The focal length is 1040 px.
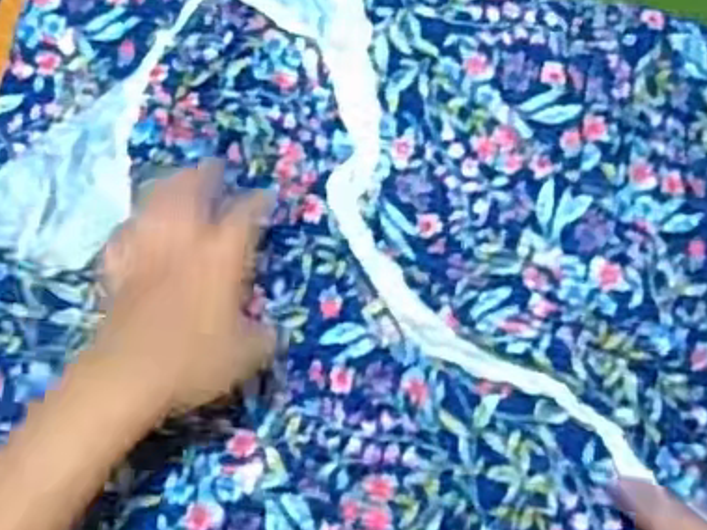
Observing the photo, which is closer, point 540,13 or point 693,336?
point 693,336

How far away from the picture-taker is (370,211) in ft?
2.081

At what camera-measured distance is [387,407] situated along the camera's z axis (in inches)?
23.71

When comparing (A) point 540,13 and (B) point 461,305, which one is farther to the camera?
(A) point 540,13

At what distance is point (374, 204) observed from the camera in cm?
63.6

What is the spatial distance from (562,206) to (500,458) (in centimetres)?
15.9

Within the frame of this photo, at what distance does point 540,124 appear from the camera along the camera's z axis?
671mm

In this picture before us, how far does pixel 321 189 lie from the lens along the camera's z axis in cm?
63.6

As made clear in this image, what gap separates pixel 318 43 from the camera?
2.169ft

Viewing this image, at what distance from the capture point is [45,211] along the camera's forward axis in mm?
604

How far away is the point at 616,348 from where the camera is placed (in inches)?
24.06

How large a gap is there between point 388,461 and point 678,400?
0.166m

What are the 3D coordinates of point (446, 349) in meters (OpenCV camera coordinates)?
(0.054, 0.049, 0.617)

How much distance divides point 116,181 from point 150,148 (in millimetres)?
32

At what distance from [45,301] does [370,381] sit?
0.632ft

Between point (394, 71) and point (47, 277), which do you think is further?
point (394, 71)

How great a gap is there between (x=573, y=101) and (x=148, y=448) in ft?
1.126

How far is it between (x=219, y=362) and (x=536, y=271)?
227mm

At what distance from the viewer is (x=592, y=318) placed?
0.621 metres

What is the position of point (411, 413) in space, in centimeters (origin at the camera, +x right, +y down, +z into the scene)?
(3.2, 8.3, 60.4)

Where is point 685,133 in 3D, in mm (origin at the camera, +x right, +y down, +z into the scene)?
(210, -85, 669)
